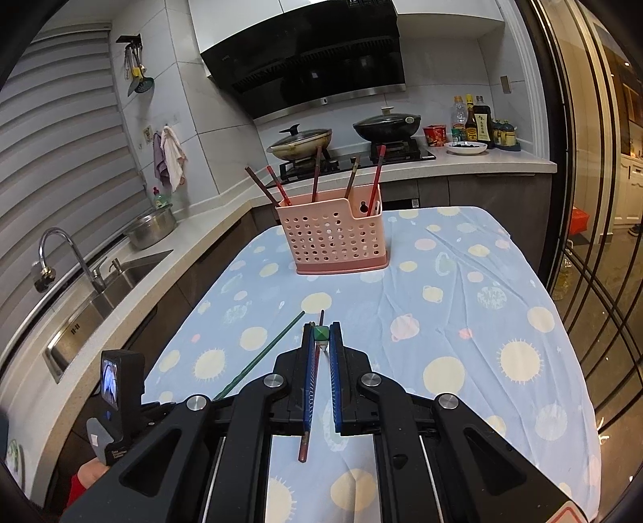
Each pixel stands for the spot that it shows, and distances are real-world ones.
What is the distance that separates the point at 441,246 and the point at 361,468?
0.425m

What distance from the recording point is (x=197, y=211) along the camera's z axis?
107.1 cm

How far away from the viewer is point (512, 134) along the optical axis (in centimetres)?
78.8

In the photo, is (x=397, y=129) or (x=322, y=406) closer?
(x=322, y=406)

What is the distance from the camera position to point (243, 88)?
3.341 ft

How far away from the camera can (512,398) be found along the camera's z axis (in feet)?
0.624

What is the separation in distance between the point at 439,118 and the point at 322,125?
0.685m

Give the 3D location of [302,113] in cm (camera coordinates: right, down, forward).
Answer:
(-12.5, -91.7, 125.2)

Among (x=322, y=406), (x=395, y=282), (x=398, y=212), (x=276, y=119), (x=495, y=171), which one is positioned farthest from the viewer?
(x=276, y=119)

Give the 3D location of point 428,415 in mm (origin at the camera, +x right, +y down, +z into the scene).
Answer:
(34, 47, 65)

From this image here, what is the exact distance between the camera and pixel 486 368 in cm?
23.6

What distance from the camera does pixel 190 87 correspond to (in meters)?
0.767

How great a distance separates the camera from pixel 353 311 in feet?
1.259

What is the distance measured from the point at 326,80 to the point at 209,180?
2.575ft

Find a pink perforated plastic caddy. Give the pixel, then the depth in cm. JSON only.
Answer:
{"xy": [336, 237], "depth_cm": 44.1}

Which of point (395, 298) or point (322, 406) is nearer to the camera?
point (322, 406)

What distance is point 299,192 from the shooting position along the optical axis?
935 millimetres

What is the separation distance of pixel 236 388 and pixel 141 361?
15.7cm

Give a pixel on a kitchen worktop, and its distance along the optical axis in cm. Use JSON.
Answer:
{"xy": [493, 162], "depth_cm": 70.1}

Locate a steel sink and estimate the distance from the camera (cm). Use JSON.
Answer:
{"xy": [109, 282], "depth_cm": 73.9}
